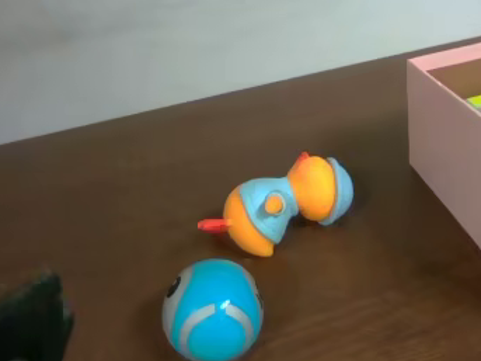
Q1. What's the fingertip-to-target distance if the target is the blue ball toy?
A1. The blue ball toy sits 170 mm from the gripper's fingertips.

